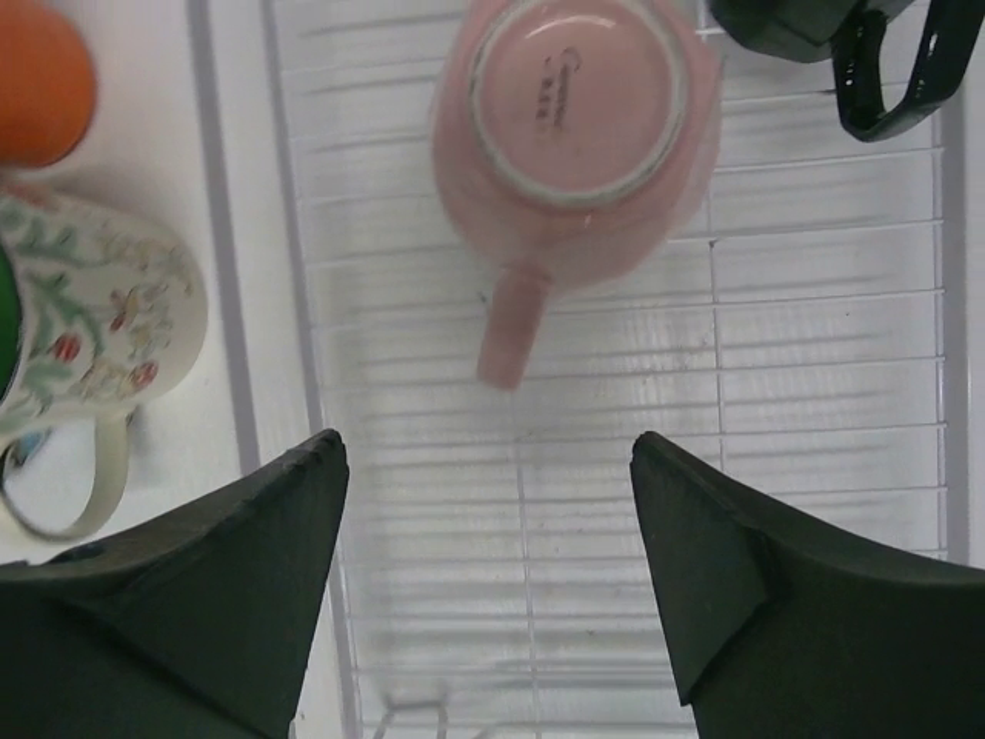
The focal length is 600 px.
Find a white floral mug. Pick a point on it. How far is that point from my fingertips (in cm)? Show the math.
Where the fingertips would meet: pixel (488, 444), depth ≈ 14.9 cm
White floral mug: pixel (103, 308), depth ≈ 23.3 cm
Ahead = object depth - fingertip depth = 23.3 - 14.9 = 8.4 cm
Right of the fingertips ≈ -15.2 cm
Down from the fingertips ≈ -4.3 cm
Distance = sqrt(ahead^2 + right^2 + down^2) = sqrt(8.4^2 + (-15.2)^2 + (-4.3)^2) = 17.9 cm
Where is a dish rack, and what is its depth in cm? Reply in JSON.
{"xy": [781, 339], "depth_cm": 28.1}
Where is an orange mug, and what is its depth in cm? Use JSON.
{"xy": [46, 62], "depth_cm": 26.7}
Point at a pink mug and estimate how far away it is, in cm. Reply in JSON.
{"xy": [576, 131], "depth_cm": 13.1}
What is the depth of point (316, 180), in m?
0.293
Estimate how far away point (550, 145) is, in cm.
13.2
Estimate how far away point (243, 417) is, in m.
0.309
